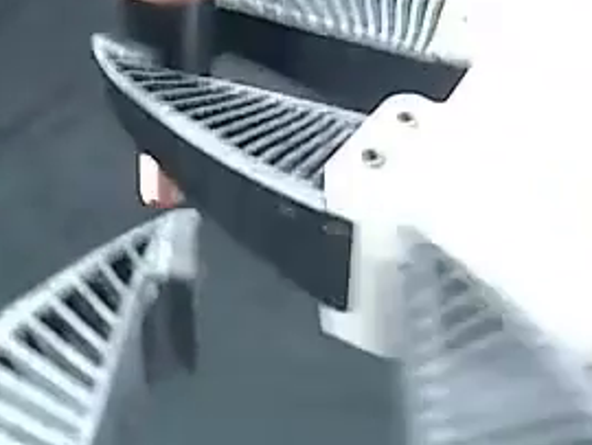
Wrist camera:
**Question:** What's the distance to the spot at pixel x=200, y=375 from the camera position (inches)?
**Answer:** 11.5 inches

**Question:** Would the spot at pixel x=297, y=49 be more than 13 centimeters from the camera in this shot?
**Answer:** yes

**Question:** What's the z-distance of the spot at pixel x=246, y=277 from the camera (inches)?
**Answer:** 12.4 inches

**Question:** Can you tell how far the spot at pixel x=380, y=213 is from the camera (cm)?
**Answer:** 15.3 centimeters

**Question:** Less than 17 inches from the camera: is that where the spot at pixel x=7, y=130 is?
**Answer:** yes

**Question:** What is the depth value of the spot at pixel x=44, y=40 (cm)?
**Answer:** 33.9 centimeters

